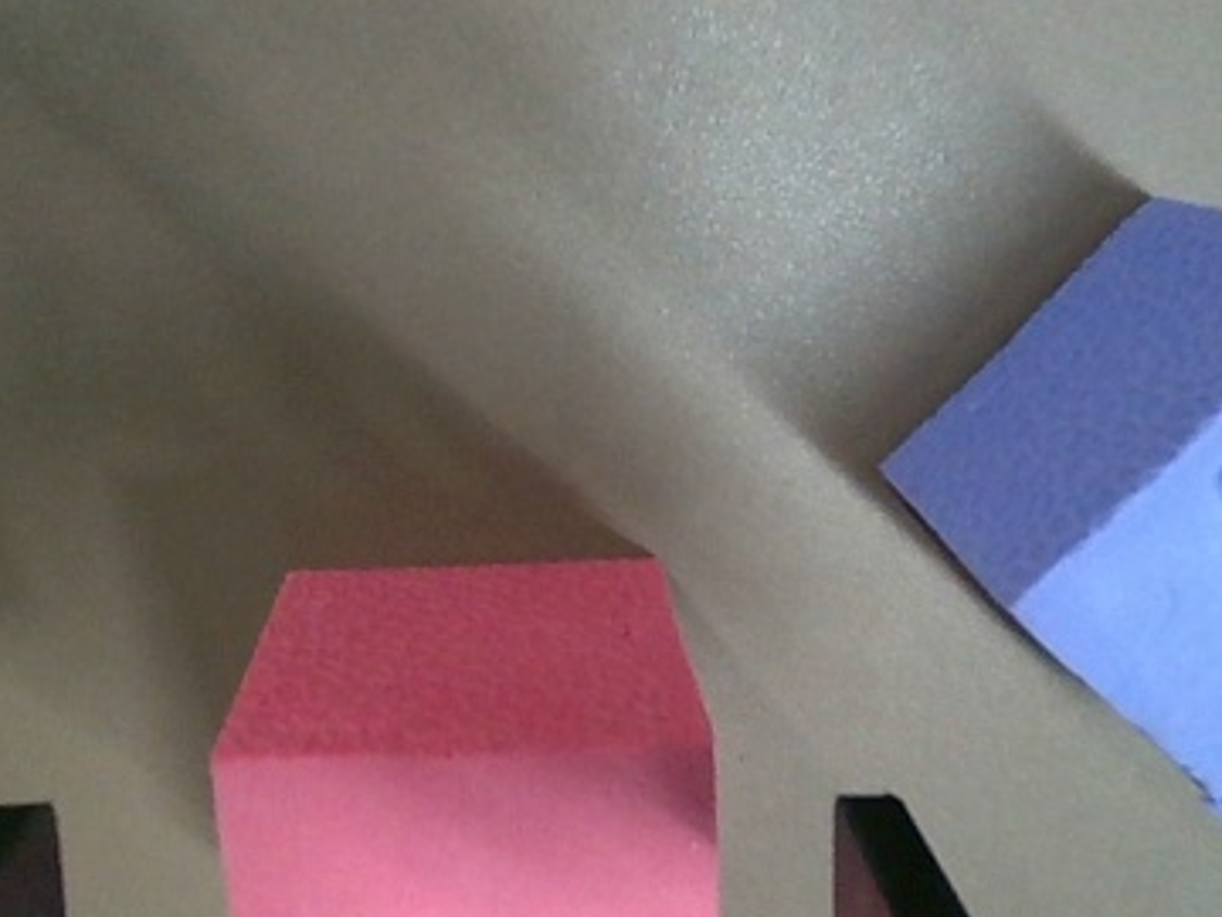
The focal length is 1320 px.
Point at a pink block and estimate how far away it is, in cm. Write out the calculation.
Position in the image: (466, 803)
Edges: (229, 873), (714, 853)
Apparent span = √((714 - 229)² + (873 - 853)²) = 485 px
Actual span ≈ 5.8 cm
Depth = focal length × actual span / apparent span = 1320 × 5.8 / 485 = 15.8 cm
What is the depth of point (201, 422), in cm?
20.3
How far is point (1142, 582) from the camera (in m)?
0.15
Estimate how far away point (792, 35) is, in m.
0.19
